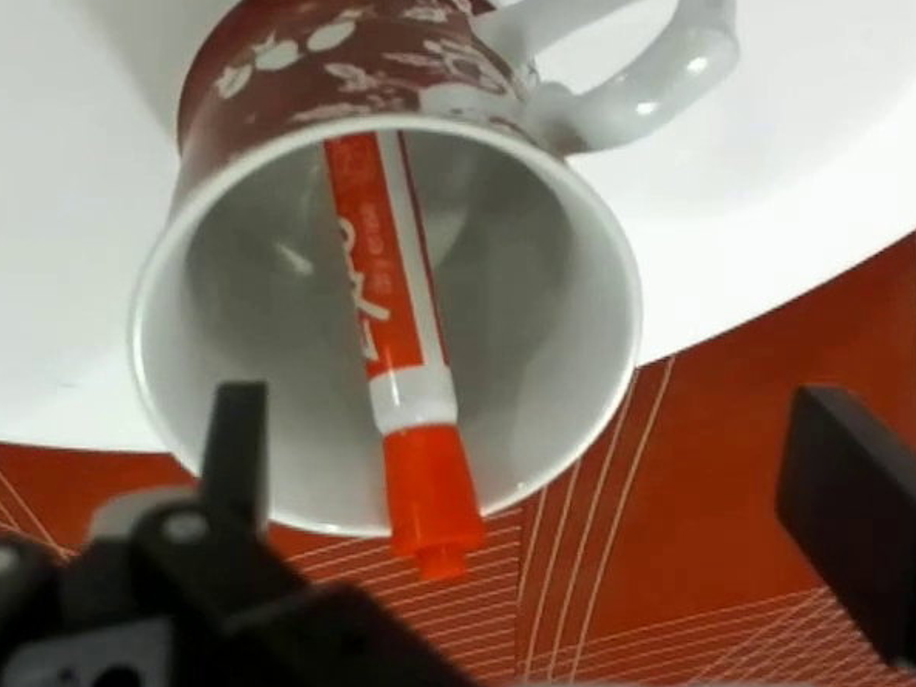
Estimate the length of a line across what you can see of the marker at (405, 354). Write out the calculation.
Physical span: about 1.6 cm
Opposite edges: (364, 362), (443, 348)
Apparent span = sqrt((443 - 364)^2 + (362 - 348)^2) = 80 px
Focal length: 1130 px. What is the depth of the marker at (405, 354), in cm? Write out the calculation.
Distance from the camera = focal length * physical span / apparent span = 1130 * 1.6 / 80 = 22.6 cm
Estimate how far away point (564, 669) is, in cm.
85.4
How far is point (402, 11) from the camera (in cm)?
23.9
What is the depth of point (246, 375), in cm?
25.2
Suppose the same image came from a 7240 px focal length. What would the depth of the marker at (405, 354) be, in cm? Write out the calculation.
Distance from the camera = focal length * physical span / apparent span = 7240 * 1.6 / 80 = 144.8 cm
